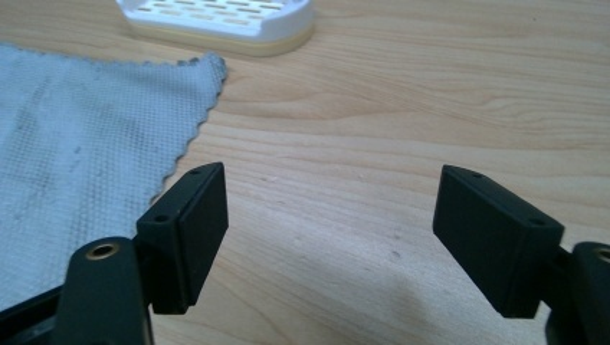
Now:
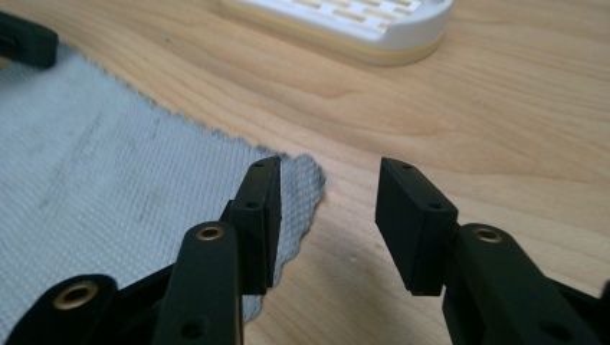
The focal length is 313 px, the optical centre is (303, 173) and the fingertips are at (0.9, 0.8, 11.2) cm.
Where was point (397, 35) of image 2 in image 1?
[271, 28]
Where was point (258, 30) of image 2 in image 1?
[165, 44]
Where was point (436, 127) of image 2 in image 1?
[308, 92]
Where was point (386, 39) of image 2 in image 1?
[262, 33]
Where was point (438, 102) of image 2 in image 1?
[310, 75]
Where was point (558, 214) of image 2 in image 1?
[395, 134]
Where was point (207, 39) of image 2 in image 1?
[121, 56]
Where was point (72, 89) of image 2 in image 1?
out of view
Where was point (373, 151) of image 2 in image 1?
[259, 116]
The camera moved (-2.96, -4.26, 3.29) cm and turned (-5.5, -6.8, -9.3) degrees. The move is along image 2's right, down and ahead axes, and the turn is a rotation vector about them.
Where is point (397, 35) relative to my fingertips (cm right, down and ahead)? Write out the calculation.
In image 1: (271, 28)
Lens distortion: small
Corrected for the turn = (271, 28) rotated by (5.5, 6.8, 9.3) degrees = (335, -11)
Shift in x = 335 − 397 = -62 px
Pixels from centre = 335 − 303 = 32 px
Depth = (focal length × move right − pixels from centre × move ahead) ÷ shift = (313 × (-2.96) − 32 × 3.29) ÷ (-62) = (-926.48 − 105.28) ÷ (-62) = -1031.76 ÷ (-62) = 16.6 cm
Right of the camera = (x − centre x) × depth ÷ focal length = (397 − 303) × 16.6 ÷ 313 = 5.0 cm
Down from the camera = (y − centre y) × depth ÷ focal length = (35 − 173) × 16.6 ÷ 313 = -7.3 cm
Offset = (right, down, depth) − fingertips = (5.0, -7.3, 16.6) − (0.9, 0.8, 11.2) = (4.1, -8.1, 5.4) cm
Is that point where the fingertips would close? no
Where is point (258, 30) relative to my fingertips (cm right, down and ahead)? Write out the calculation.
In image 1: (165, 44)
Lens distortion: small
Corrected for the turn = (165, 44) rotated by (5.5, 6.8, 9.3) degrees = (227, -5)
Shift in y = -5 − 30 = -35 px
Pixels from centre = -5 − 173 = -178 px
Depth = (focal length × move down − pixels from centre × move ahead) ÷ shift = (313 × (-4.26) − (-178) × 3.29) ÷ (-35) = (-1333.38 − (-585.62)) ÷ (-35) = -747.76 ÷ (-35) = 21.4 cm
Right of the camera = (x − centre x) × depth ÷ focal length = (258 − 303) × 21.4 ÷ 313 = -3.1 cm
Down from the camera = (y − centre y) × depth ÷ focal length = (30 − 173) × 21.4 ÷ 313 = -9.8 cm
Offset = (right, down, depth) − fingertips = (-3.1, -9.8, 21.4) − (0.9, 0.8, 11.2) = (-4.0, -10.6, 10.2) cm
Is that point where the fingertips would close? no
